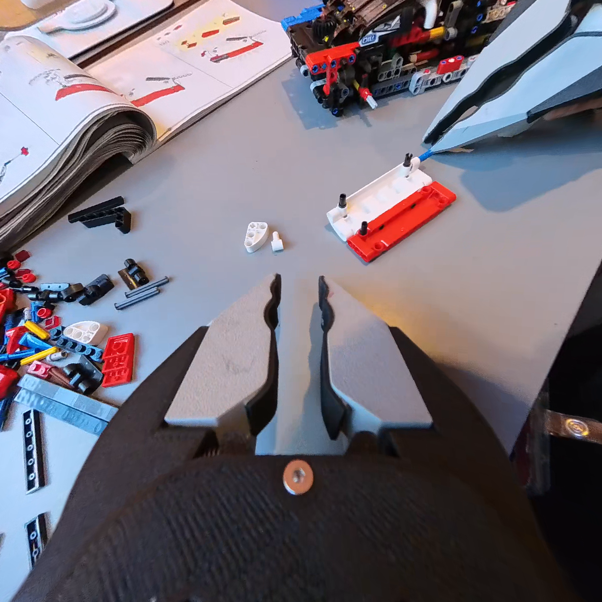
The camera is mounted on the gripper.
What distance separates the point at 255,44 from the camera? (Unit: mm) 316 mm.
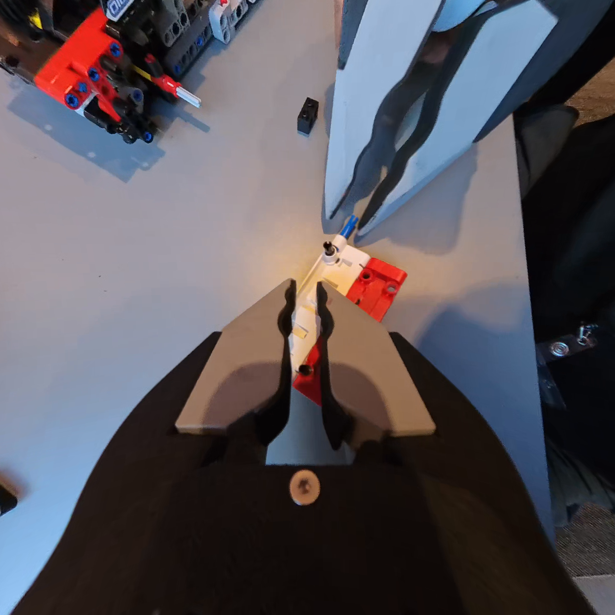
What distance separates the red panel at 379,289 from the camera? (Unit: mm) 152 mm.
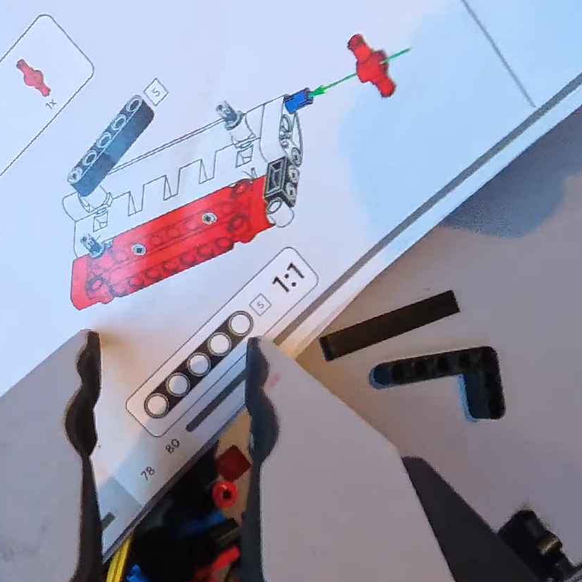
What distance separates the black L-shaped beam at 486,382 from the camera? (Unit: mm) 194 mm.
